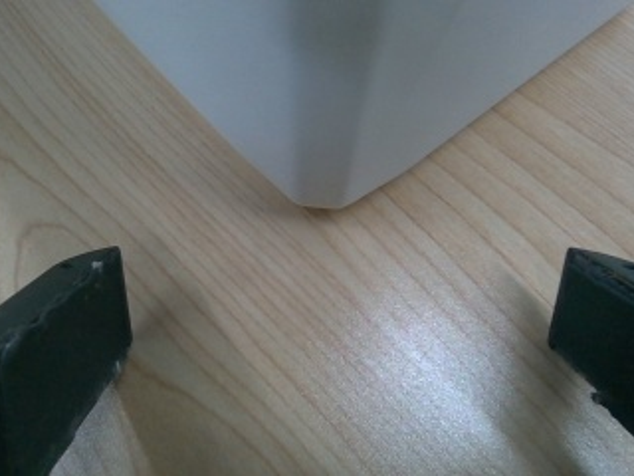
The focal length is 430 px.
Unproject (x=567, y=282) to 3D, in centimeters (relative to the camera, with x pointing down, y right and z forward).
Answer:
(0.8, 4.5, 8.0)

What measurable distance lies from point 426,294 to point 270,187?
0.05m

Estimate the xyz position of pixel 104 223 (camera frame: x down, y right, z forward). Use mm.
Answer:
(-4, -55, 109)

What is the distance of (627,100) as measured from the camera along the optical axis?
13.2 centimetres

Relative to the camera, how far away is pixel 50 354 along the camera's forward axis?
60mm

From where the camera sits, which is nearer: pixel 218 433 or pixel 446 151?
pixel 218 433

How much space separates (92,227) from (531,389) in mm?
111

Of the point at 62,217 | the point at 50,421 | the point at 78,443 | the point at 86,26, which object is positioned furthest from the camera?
the point at 86,26

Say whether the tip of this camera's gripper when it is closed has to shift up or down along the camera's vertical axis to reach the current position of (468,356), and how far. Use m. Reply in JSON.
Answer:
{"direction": "down", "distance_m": 0.020}

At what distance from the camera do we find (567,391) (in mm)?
95

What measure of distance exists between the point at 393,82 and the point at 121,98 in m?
0.10

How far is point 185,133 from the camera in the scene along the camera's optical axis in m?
0.12

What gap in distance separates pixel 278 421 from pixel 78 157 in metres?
0.09

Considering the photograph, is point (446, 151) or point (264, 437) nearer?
point (264, 437)

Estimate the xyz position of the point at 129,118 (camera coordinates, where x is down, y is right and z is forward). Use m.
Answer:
(-0.035, -0.055, 0.124)

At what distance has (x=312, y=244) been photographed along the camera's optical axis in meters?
0.11

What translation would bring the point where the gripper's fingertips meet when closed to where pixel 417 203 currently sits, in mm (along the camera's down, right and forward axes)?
(-16, 22, 2)

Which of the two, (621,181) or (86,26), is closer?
(621,181)

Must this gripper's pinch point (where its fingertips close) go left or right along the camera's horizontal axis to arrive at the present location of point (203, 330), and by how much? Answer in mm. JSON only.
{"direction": "left", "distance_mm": 31}

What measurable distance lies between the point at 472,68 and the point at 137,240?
0.280 feet

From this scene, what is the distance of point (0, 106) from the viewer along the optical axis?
125 mm

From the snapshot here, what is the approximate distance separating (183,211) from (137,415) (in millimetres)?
50

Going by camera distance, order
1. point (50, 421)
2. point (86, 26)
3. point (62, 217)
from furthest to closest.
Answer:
point (86, 26) → point (62, 217) → point (50, 421)

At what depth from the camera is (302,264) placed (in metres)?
0.11

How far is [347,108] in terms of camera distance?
6.5 cm

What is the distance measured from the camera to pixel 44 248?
10.6 centimetres

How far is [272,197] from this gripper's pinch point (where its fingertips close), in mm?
24
